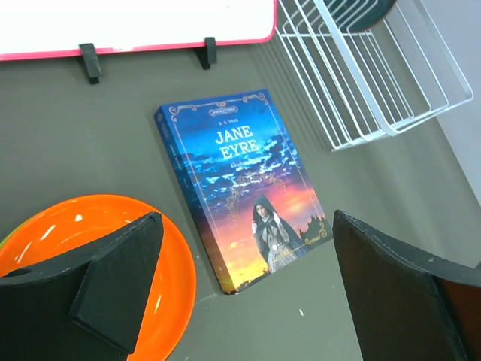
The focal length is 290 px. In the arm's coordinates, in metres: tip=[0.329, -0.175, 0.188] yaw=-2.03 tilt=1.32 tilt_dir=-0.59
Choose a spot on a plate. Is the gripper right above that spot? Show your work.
Plate: at (72, 223)
Spot straight below the gripper: (171, 259)
Gap right in the image ≈ -0.086 m
Gap up in the image ≈ 0.022 m
Image right, in the arm's axes = (cos(yaw), sin(yaw)) = (cos(-2.03), sin(-2.03)) = (-0.443, -0.896)
Image up, in the arm's axes = (-sin(yaw), cos(yaw)) = (0.896, -0.443)
Move = gap right × image right + gap up × image up = -0.086 × (-0.443, -0.896) + 0.022 × (0.896, -0.443) = (0.058, 0.067) m
Goal = tip + move = (0.329, -0.175) + (0.058, 0.067) = (0.387, -0.108) m
Distance to move = √(0.058² + 0.067²) = 0.089 m
Lined up (within 0.02 m)? 0.089 ≥ 0.02, so no
